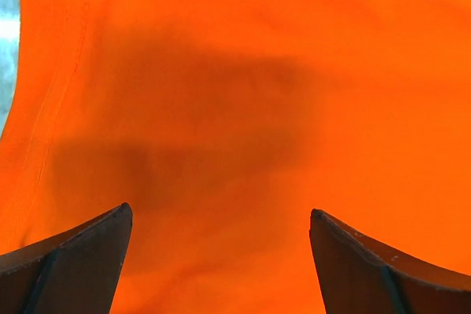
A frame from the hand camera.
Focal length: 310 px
fingertips to the orange cloth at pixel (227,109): 71 mm
